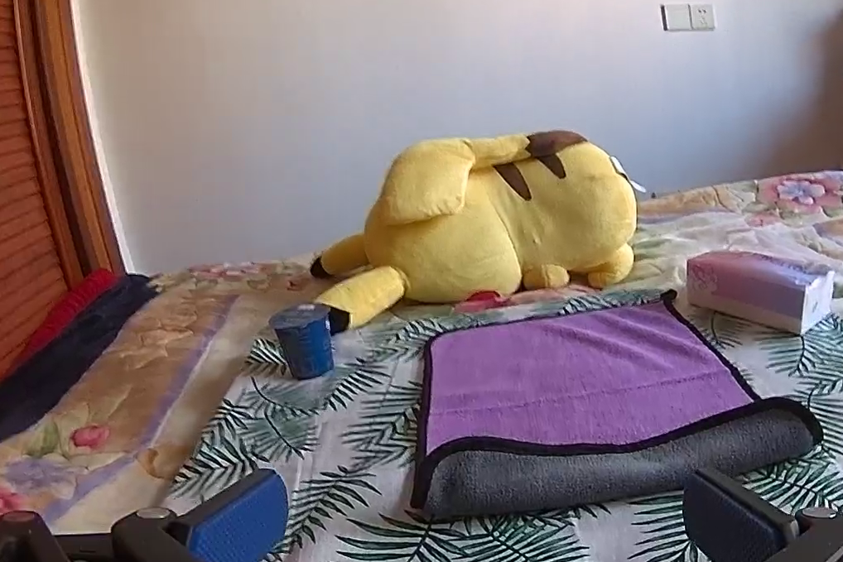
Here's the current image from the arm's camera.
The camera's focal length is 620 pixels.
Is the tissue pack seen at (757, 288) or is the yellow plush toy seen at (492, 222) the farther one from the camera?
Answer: The yellow plush toy
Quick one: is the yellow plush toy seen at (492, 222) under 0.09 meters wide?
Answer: No
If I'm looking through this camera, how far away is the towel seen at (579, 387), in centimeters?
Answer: ~54.5 centimeters
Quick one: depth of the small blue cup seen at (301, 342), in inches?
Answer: ~24.3 inches
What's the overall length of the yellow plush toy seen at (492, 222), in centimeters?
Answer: ~37.6 centimeters
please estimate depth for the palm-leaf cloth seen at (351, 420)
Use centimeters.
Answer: ~54.7 centimeters
